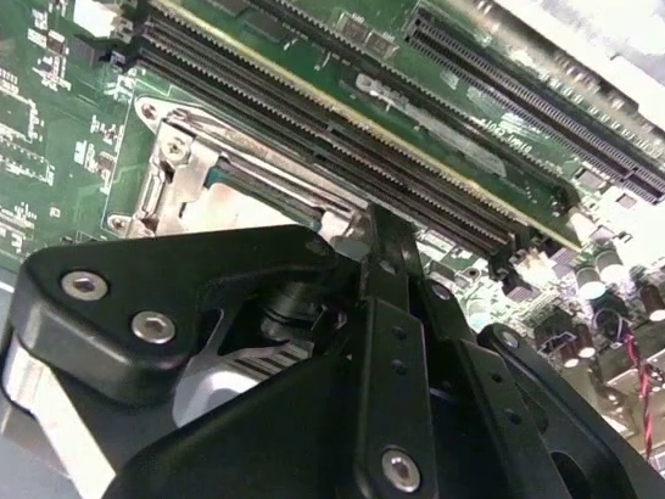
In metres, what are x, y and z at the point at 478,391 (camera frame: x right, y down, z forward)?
(0.027, 0.026, 0.087)

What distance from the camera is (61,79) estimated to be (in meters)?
0.16

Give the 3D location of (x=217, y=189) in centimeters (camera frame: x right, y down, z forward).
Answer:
(-4.0, -2.1, 16.9)

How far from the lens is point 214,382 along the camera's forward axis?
246mm

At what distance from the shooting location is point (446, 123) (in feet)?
0.45

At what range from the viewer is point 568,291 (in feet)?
0.59

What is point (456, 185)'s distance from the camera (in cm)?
16.0

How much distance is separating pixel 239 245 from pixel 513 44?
9.2 cm

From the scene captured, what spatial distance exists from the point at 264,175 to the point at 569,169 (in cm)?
9.9

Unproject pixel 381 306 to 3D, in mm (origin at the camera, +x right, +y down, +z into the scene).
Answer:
(10, 12, 98)

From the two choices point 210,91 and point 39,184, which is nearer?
point 210,91

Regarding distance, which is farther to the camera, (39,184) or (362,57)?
(39,184)

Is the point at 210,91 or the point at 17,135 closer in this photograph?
the point at 210,91

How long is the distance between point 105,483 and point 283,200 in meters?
0.12

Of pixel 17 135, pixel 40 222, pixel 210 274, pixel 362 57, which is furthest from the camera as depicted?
pixel 40 222

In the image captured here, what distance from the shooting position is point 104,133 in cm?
17.2

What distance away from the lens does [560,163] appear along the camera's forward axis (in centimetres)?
14.8

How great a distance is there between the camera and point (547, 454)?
77 millimetres

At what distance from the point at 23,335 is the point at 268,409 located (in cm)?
3.7

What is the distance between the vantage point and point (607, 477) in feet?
0.28

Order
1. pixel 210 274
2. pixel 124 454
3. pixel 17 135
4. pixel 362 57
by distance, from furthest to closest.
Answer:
pixel 17 135, pixel 362 57, pixel 210 274, pixel 124 454

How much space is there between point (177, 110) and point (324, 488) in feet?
0.43

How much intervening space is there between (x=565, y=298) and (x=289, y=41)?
0.447 feet
